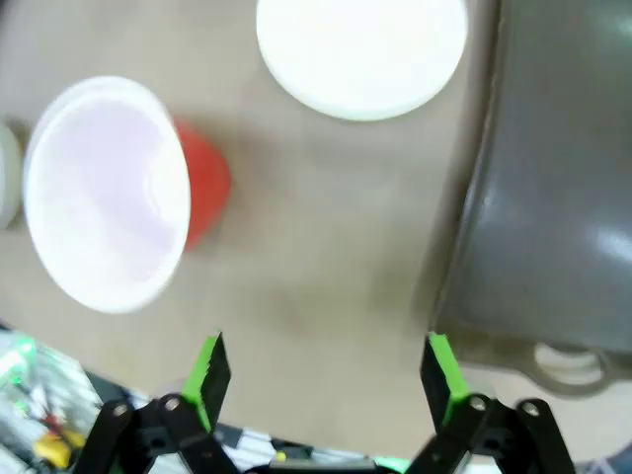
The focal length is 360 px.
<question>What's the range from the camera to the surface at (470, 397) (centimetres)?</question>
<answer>9.6</answer>
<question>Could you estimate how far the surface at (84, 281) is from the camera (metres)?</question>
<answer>0.148</answer>
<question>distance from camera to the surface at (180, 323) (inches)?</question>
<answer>10.5</answer>
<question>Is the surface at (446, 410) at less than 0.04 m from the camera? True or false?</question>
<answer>false</answer>
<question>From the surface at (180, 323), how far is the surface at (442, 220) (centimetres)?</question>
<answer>21.2</answer>
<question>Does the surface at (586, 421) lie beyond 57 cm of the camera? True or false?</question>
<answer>false</answer>
